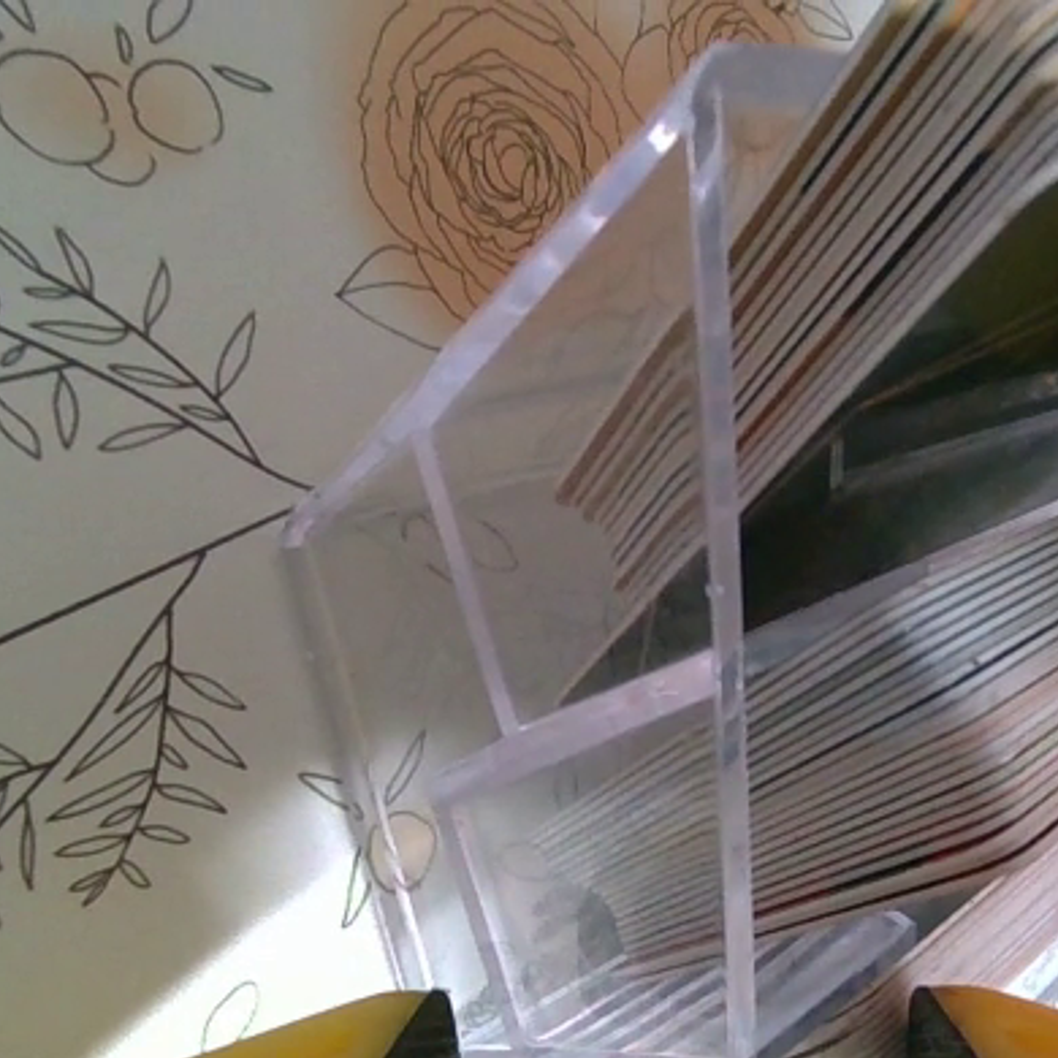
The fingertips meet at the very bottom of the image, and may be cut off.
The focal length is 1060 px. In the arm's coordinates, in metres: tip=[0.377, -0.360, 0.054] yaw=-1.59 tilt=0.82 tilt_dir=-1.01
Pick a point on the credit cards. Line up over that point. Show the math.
Credit cards: at (918, 788)
Where the gripper would land: (675, 1039)
Gap right in the picture ≈ 0.003 m
Gap up in the picture ≈ 0.025 m
Picture right, in the arm's axes = (cos(yaw), sin(yaw)) = (cos(-1.59), sin(-1.59)) = (-0.019, -1.000)
Picture up, in the arm's axes = (-sin(yaw), cos(yaw)) = (1.000, -0.019)
Move = gap right × picture right + gap up × picture up = 0.003 × (-0.019, -1.000) + 0.025 × (1.000, -0.019) = (0.025, -0.003) m
Goal = tip + move = (0.377, -0.360) + (0.025, -0.003) = (0.402, -0.363) m
Distance to move = √(0.025² + (-0.003)²) = 0.025 m
Lined up to begin with (within 0.02 m)? 0.025 ≥ 0.02, so no
